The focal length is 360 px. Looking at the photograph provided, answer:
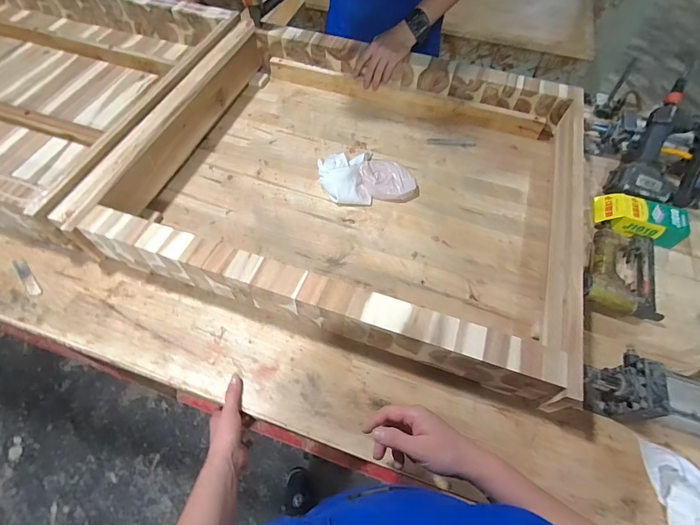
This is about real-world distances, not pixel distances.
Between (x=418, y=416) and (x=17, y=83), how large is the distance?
120.3cm

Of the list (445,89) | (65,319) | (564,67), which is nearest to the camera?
(65,319)

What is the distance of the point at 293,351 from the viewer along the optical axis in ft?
1.97

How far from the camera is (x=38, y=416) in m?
1.28

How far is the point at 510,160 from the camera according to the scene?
843 millimetres

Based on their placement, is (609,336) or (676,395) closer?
(676,395)

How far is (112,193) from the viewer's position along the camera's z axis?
0.65 meters

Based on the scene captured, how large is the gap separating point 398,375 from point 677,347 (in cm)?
48.1

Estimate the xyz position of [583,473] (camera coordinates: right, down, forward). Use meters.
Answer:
(0.333, 0.300, 0.519)

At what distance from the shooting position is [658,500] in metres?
0.50

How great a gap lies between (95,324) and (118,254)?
12.2 centimetres

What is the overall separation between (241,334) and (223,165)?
40.5 centimetres

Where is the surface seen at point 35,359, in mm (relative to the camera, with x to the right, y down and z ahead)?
(-1184, 365, 1369)

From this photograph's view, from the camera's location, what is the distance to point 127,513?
1140 mm

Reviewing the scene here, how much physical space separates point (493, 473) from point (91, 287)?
0.69 metres

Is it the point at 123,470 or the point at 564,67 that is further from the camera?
the point at 564,67

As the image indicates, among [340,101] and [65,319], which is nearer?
[65,319]

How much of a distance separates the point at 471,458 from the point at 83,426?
4.684 feet

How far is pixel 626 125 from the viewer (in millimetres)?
787

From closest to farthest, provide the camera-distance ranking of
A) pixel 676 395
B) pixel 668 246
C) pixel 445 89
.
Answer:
pixel 676 395 < pixel 668 246 < pixel 445 89

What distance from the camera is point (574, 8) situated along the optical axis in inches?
65.14

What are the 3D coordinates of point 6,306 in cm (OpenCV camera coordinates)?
(-58.9, 7.6, 62.3)

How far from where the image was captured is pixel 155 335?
0.61m
